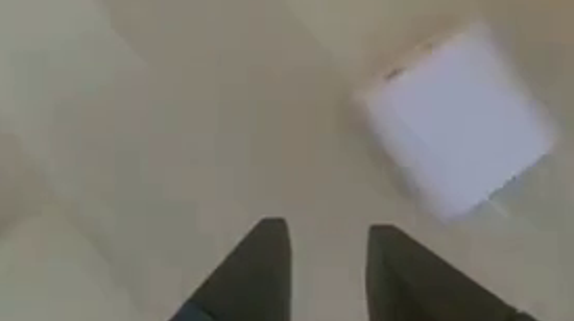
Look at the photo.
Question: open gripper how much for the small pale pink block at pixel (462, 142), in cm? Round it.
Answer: 4 cm

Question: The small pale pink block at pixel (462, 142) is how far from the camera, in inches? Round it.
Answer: Somewhere near 8 in.

